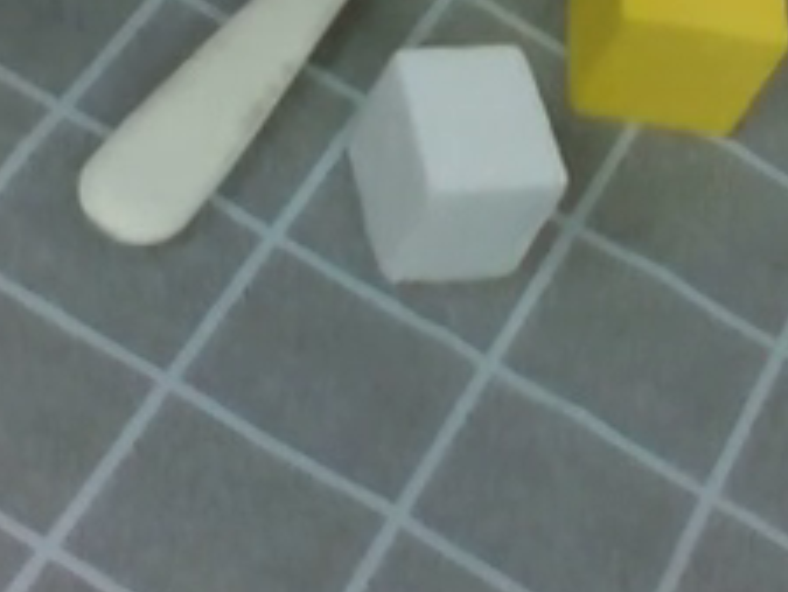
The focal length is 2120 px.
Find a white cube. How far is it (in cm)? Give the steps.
Pixel: (460, 169)
Edges: (452, 51), (465, 278)
Span in the image = √((465 - 452)² + (278 - 51)²) = 227 px
Physical span ≈ 4.4 cm
Distance from the camera = focal length · physical span / span in the image = 2120 · 4.4 / 227 = 41.1 cm
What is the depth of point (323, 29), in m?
0.419
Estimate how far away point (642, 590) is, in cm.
38.2
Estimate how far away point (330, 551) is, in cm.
37.0
